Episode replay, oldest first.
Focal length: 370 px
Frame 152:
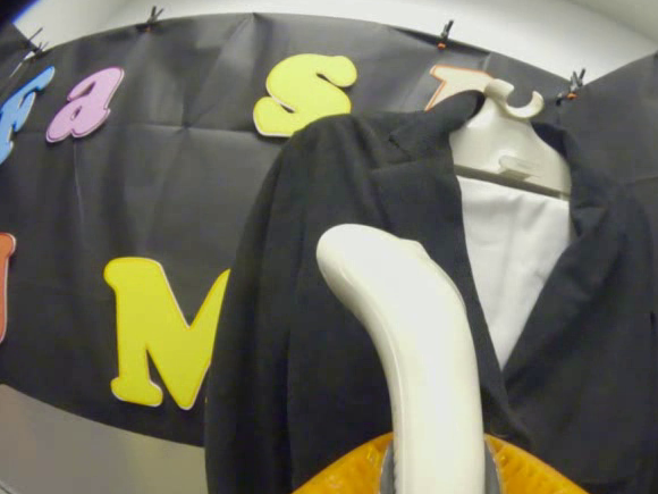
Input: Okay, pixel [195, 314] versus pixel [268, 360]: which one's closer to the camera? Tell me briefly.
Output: Going with pixel [268, 360].
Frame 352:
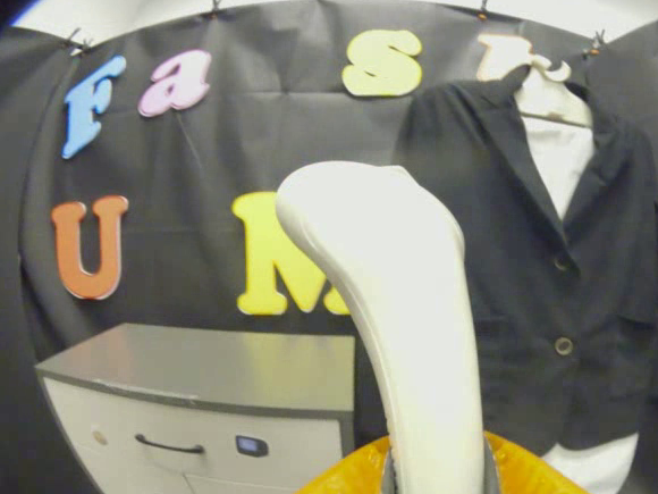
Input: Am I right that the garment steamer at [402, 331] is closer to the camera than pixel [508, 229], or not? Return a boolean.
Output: true
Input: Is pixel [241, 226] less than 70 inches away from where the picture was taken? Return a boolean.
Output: true
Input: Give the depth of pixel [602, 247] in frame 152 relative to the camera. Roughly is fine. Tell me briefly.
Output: The depth is 10 inches.
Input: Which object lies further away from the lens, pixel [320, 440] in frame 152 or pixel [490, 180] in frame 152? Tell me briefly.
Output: My answer is pixel [490, 180] in frame 152.
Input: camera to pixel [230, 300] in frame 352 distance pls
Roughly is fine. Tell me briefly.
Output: Depth: 28 inches.
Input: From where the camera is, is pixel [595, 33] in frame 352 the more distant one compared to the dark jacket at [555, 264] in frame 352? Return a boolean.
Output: true
